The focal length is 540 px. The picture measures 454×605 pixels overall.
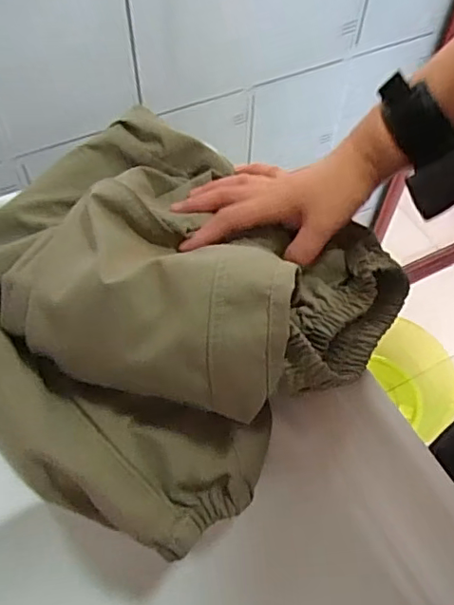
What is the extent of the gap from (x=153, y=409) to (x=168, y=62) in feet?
1.428

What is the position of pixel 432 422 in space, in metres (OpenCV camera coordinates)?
(0.502, 0.293, 1.269)

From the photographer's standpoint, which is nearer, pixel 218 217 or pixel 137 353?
pixel 137 353

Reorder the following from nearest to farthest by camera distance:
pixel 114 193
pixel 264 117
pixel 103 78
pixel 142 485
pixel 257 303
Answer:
1. pixel 257 303
2. pixel 142 485
3. pixel 114 193
4. pixel 103 78
5. pixel 264 117

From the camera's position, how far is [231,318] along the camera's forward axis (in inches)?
13.55

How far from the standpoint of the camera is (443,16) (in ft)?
2.589

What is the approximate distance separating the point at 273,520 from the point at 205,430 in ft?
0.356

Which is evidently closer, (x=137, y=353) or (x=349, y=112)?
(x=137, y=353)

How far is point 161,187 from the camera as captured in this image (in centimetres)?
50.4

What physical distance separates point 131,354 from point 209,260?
0.266 feet

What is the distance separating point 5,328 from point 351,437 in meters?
0.284

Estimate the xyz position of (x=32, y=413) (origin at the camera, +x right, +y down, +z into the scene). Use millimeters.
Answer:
(-141, 82, 392)

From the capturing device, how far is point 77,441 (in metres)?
0.388

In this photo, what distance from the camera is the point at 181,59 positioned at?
0.666 m

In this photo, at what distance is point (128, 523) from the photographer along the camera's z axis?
15.02 inches

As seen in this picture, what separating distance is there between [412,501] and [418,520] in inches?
0.53

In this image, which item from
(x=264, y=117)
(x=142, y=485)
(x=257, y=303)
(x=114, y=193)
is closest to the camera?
(x=257, y=303)

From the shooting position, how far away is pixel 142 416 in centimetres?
41.6

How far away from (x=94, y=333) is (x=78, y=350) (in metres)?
0.022

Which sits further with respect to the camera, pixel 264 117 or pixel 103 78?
pixel 264 117

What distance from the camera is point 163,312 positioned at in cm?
35.4

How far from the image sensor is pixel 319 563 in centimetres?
39.7

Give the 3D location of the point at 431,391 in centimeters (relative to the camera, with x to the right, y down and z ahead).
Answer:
(51.6, 22.6, 131.9)
